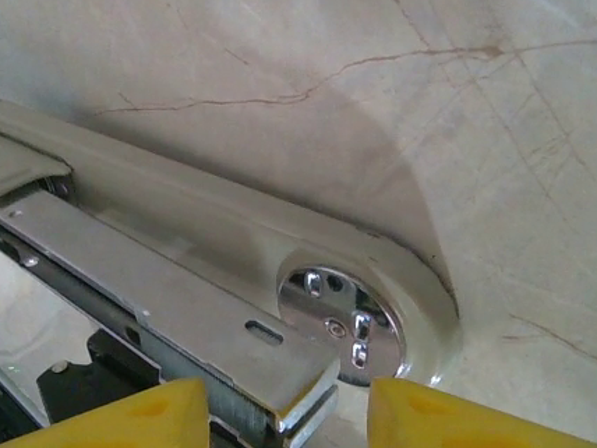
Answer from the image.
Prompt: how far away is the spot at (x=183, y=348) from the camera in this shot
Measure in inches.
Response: ~4.1 in.

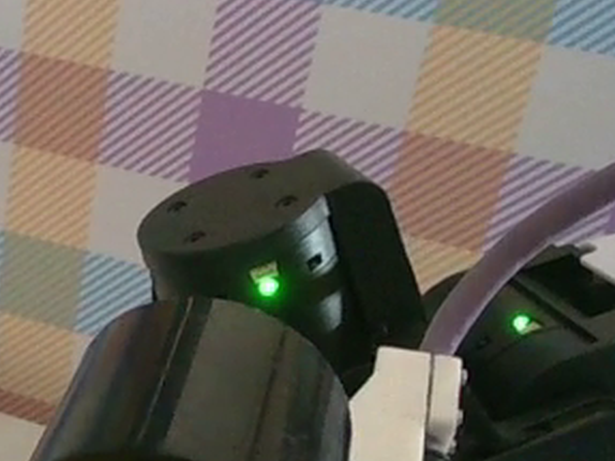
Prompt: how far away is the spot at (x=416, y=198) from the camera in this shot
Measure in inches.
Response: ~29.5 in.

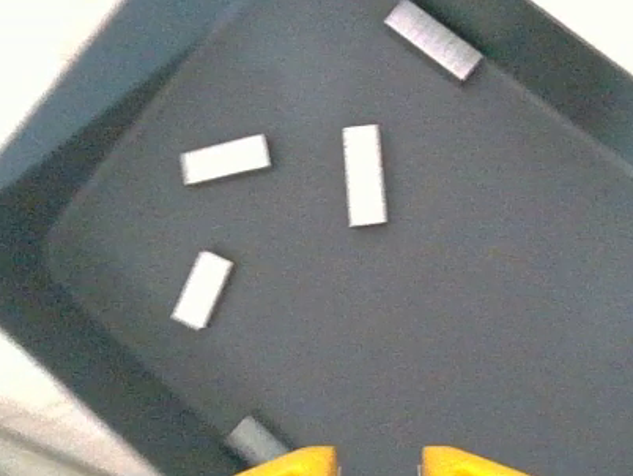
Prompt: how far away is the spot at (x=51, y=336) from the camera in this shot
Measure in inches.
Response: ~8.5 in.

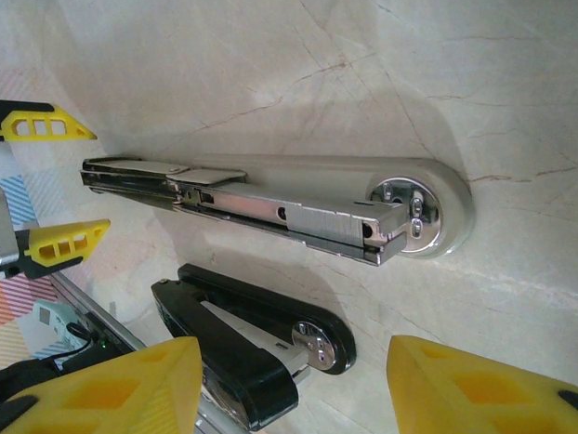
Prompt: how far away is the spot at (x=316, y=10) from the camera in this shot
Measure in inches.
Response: ~5.4 in.

